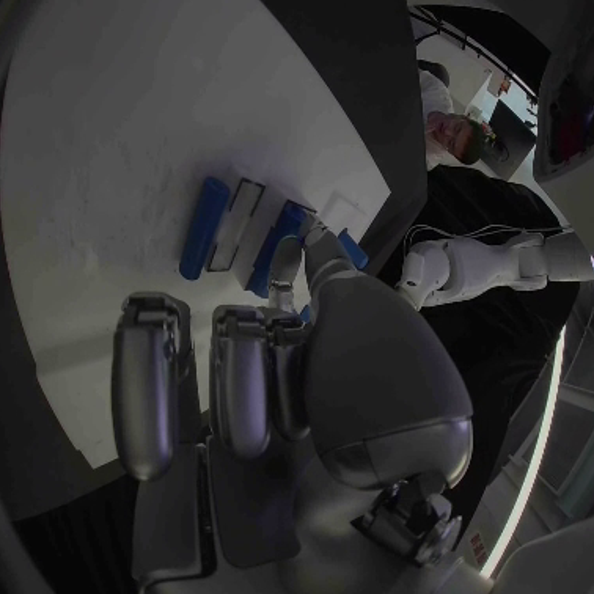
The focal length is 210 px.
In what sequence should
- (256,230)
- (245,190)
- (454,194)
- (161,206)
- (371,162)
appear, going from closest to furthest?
(161,206), (245,190), (256,230), (371,162), (454,194)

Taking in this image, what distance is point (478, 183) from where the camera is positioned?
0.984 metres

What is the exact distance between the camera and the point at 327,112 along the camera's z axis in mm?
127

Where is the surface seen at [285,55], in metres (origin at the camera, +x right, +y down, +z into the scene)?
(-0.008, -0.102, 0.083)

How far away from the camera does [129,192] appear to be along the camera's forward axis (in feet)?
0.249

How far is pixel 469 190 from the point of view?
1017 mm

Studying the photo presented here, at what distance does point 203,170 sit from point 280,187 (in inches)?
2.41

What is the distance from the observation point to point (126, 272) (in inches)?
3.81

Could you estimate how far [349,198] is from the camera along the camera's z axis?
0.739ft

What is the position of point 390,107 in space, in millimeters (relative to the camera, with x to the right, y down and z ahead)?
(94, -156, 169)

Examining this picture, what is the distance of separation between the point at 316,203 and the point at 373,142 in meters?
0.086

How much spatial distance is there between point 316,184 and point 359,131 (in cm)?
5.9

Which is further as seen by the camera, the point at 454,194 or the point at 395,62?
the point at 454,194

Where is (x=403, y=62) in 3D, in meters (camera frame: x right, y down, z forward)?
(0.097, -0.178, 0.133)

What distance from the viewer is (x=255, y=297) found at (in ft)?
0.697

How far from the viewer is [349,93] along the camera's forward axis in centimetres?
12.7

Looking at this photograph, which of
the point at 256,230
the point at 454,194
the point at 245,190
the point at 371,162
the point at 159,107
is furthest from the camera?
the point at 454,194

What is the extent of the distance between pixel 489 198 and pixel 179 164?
1593 millimetres

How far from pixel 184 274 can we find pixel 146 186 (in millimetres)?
48

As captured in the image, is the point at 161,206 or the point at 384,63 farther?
the point at 384,63

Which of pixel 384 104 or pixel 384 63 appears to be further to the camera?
pixel 384 104

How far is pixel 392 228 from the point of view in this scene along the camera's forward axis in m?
0.460

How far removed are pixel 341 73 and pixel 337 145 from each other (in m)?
0.050
